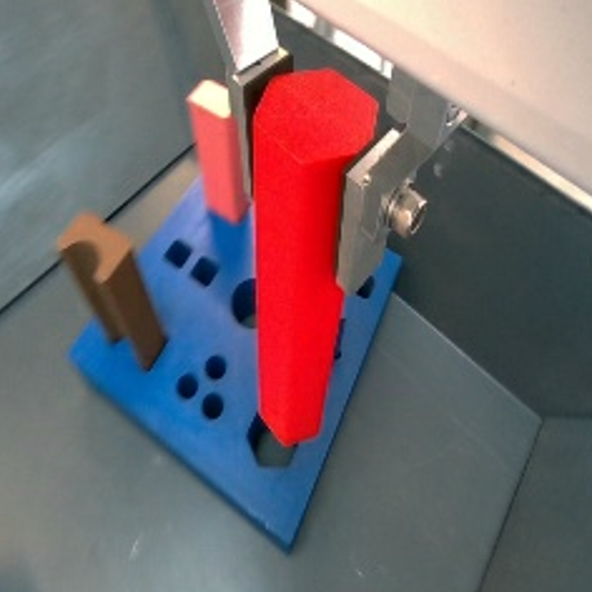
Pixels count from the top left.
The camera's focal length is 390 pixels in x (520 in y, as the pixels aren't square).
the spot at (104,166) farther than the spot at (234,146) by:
0.115 meters
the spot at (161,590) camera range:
0.312 meters
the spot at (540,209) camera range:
0.313 meters
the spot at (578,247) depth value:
0.304 meters
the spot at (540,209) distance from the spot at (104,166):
0.456 meters
